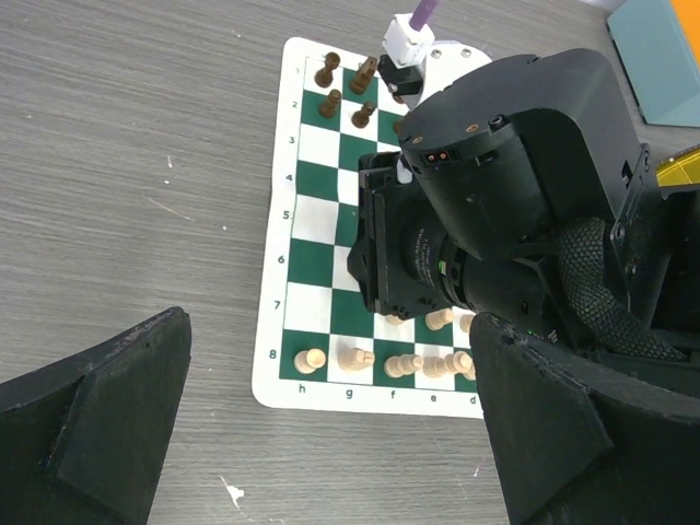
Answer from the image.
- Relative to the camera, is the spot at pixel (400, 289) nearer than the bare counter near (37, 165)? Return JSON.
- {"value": true}
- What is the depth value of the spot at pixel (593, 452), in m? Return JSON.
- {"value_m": 0.078}
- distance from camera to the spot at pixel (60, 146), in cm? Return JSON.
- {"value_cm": 33.4}
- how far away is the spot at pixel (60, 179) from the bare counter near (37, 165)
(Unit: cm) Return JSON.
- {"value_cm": 1.8}
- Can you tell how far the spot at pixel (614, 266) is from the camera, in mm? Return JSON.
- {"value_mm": 155}
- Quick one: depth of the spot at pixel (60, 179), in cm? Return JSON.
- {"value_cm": 32.8}
